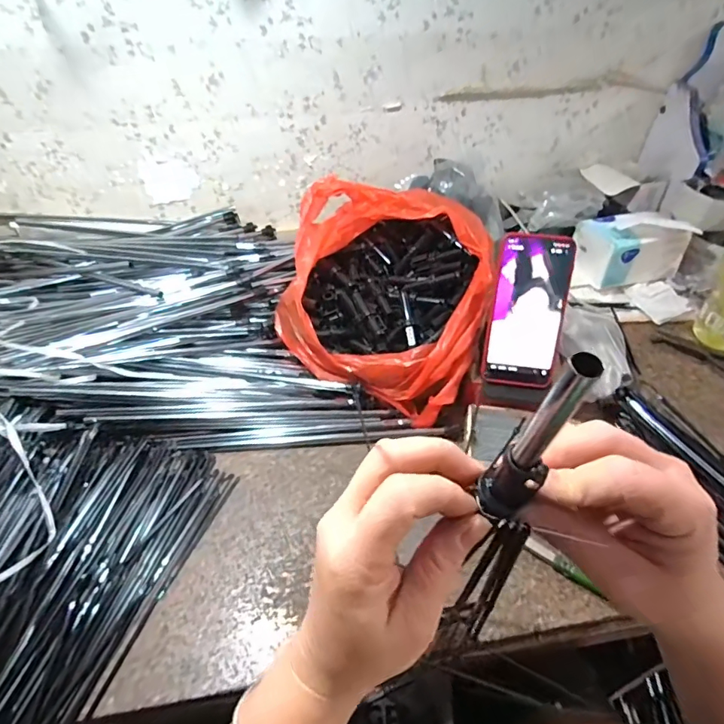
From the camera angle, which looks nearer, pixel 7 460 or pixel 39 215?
pixel 7 460

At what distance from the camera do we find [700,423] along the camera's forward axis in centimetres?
56.4

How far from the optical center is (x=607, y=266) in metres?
0.695

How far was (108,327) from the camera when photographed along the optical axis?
1.912ft

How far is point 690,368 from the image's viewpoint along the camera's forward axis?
64.3cm

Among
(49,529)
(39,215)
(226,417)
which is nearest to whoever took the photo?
(49,529)

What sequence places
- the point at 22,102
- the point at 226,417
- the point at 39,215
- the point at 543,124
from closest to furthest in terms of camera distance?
1. the point at 226,417
2. the point at 22,102
3. the point at 39,215
4. the point at 543,124

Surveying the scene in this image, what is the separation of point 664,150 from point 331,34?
593mm

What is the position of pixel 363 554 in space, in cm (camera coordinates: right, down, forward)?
(0.1, 7.5, 18.0)

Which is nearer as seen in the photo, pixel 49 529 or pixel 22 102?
pixel 49 529

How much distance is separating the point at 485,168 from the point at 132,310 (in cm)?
61.9

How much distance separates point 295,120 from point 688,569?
0.718m

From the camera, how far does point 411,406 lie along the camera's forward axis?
0.557 meters

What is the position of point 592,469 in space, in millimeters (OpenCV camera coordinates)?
(93, 43, 186)

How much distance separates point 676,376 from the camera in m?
0.629

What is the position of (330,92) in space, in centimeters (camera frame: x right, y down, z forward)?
(-4.6, -39.7, 68.1)

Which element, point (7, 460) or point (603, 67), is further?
point (603, 67)

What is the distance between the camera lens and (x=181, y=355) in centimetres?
59.3

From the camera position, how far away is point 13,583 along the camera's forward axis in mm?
395

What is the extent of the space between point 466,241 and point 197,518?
437 millimetres

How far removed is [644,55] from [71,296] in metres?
0.927

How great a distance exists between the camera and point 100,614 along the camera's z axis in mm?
400

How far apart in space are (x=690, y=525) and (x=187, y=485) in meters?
0.447
